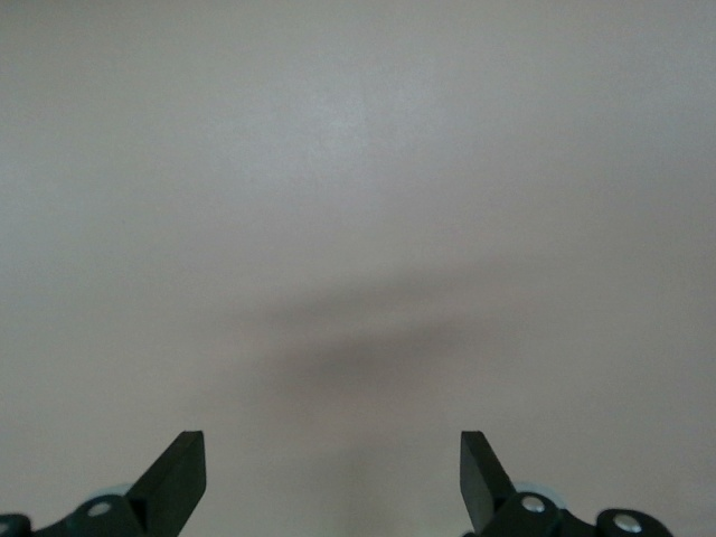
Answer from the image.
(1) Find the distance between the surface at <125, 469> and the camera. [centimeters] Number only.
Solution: 59.4
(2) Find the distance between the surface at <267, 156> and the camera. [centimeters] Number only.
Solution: 52.0
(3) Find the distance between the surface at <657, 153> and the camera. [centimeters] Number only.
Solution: 52.4
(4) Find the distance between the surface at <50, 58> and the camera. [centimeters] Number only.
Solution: 49.8
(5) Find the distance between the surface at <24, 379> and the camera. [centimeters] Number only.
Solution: 57.0
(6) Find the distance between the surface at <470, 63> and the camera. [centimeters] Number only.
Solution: 50.3
